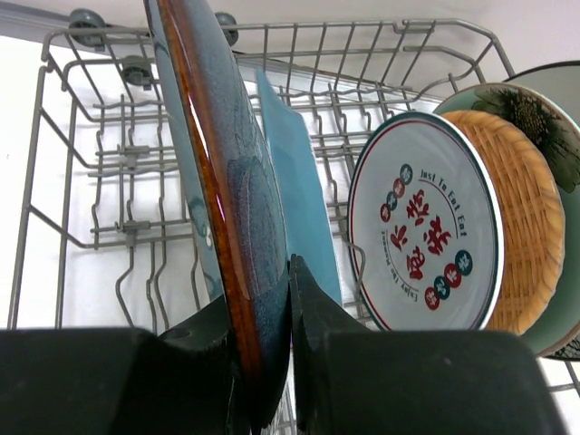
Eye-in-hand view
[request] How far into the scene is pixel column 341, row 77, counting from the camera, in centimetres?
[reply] Around 42.5cm
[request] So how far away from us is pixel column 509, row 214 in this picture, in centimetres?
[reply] Around 21.9cm
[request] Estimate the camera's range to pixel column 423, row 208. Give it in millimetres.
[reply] Around 259mm
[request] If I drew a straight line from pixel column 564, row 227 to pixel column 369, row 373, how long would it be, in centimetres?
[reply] Around 21.6cm
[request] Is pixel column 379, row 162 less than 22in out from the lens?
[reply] Yes
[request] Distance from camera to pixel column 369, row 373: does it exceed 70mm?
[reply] No
